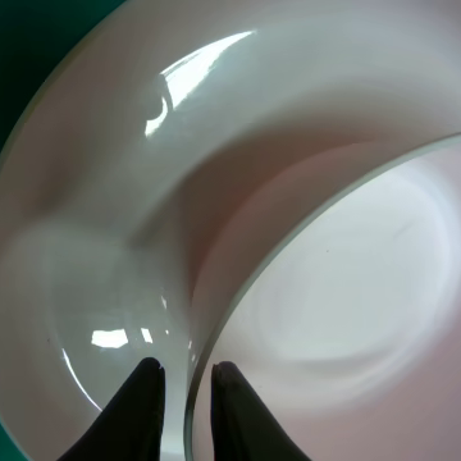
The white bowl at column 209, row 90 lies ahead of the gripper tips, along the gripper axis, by 0.04 m.
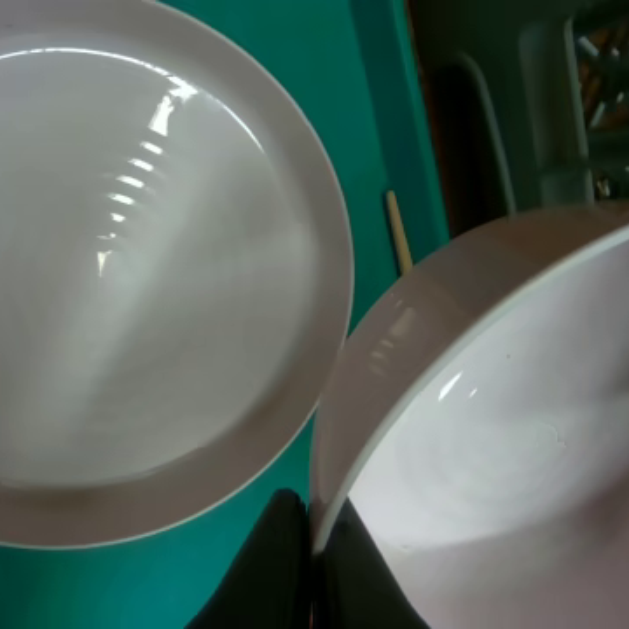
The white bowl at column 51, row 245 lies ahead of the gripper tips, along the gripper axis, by 0.12 m.
